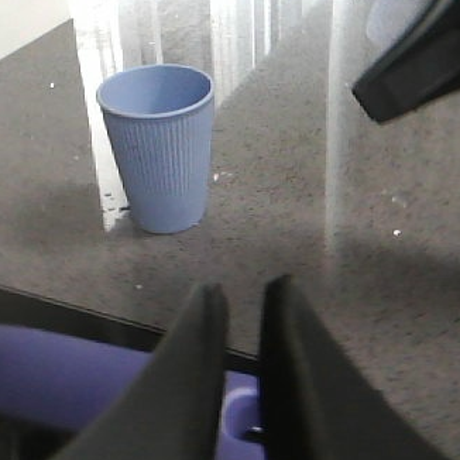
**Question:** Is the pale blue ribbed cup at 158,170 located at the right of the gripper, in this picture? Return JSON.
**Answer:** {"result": false}

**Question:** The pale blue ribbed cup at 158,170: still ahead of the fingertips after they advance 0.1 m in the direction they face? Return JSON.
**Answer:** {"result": true}

